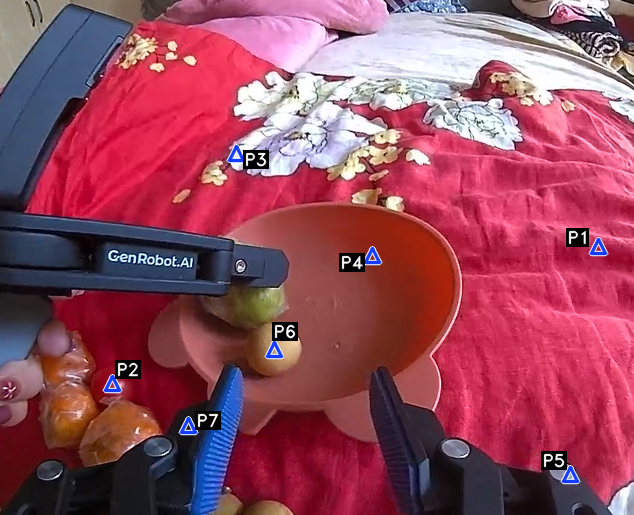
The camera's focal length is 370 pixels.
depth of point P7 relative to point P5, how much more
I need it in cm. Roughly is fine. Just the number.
3

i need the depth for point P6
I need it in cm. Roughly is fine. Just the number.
17

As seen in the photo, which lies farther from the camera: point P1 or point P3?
point P3

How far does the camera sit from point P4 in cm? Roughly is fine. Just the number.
21

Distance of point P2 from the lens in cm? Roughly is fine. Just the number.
17

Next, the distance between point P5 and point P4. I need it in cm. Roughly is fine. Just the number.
16

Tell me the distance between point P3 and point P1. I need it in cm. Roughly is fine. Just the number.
31

